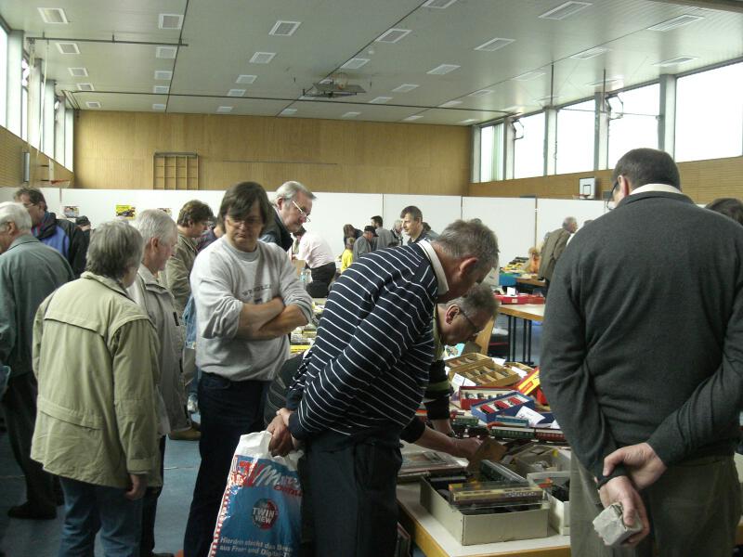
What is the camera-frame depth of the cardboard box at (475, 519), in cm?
246.6
